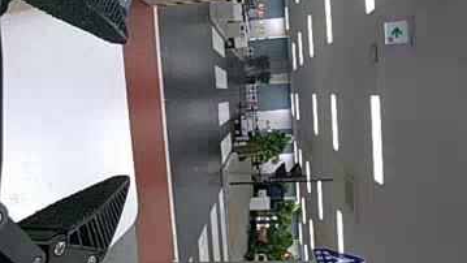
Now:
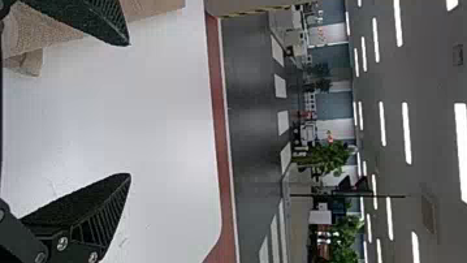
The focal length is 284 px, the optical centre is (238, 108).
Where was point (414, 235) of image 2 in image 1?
[339, 213]
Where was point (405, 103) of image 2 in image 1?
[333, 95]
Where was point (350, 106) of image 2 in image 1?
[288, 97]
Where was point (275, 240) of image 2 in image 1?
[214, 227]
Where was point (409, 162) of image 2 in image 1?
[336, 148]
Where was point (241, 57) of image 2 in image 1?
[179, 48]
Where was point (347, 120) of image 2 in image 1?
[286, 111]
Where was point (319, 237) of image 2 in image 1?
[258, 222]
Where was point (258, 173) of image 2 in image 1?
[197, 163]
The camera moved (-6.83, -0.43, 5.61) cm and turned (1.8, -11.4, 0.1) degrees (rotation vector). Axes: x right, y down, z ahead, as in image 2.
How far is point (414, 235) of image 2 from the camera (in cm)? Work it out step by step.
Same point in image 1: (339, 213)
Lens distortion: small
Corrected for the turn = (339, 213) rotated by (-1.8, 11.4, -0.1) degrees = (411, 234)
Parallax in x = 411 - 414 = -3 px, too small to triangulate
Estimated depth: about 561.1 cm
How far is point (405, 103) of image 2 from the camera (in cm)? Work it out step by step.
Same point in image 1: (333, 95)
Lens distortion: small
Corrected for the turn = (333, 95) rotated by (-1.8, 11.4, -0.1) degrees = (401, 103)
Parallax in x = 401 - 405 = -4 px, too small to triangulate
Estimated depth: about 571.4 cm
